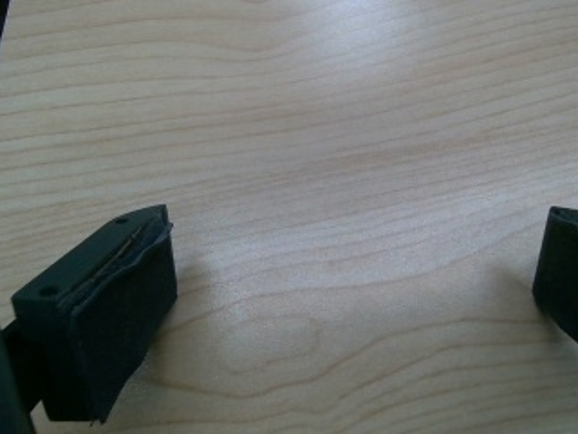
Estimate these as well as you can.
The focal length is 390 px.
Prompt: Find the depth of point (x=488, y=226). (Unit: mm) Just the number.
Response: 103

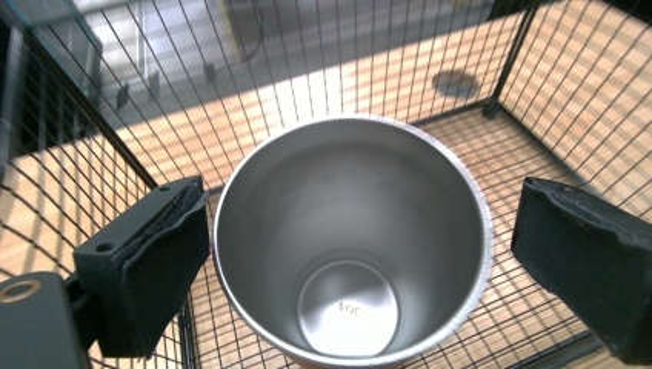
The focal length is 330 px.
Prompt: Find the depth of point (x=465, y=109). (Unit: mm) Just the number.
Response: 331

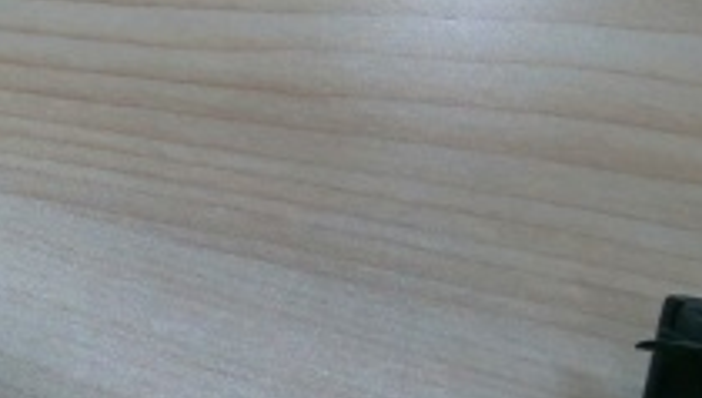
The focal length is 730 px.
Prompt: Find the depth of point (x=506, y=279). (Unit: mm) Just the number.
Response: 113

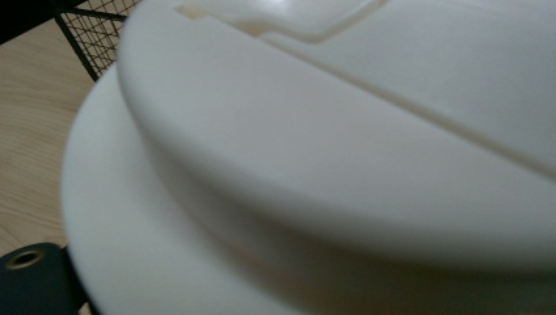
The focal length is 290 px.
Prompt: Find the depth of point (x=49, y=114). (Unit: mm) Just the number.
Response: 302

